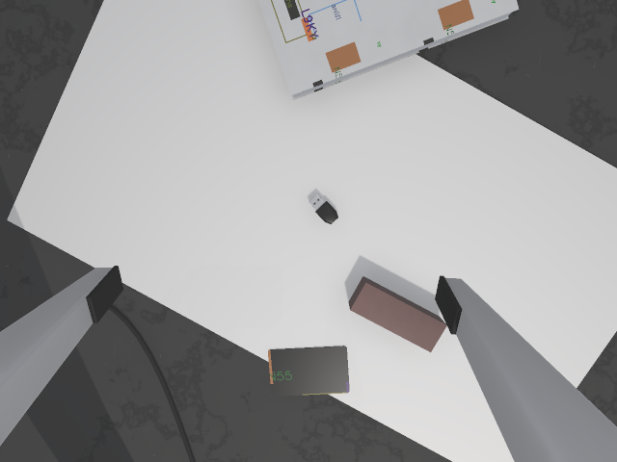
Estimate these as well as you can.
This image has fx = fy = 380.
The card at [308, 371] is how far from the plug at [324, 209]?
17.8 centimetres

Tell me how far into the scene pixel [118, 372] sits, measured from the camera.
43.2 centimetres

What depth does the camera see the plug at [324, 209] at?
38.9 centimetres

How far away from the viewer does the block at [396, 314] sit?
38.0 centimetres

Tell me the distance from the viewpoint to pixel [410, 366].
41.4 centimetres

